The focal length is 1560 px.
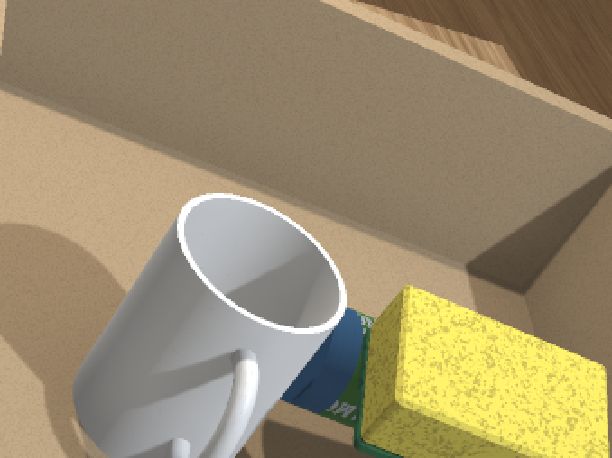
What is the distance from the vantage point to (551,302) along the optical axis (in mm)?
903

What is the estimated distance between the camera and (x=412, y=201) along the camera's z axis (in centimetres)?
88.9

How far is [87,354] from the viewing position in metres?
0.693

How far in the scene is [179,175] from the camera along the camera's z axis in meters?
0.836

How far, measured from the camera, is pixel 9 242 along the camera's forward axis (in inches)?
28.40

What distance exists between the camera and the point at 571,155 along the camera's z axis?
87.8 centimetres

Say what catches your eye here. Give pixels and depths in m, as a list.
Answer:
- mug (206, 341): 0.611 m
- sponge (482, 408): 0.629 m
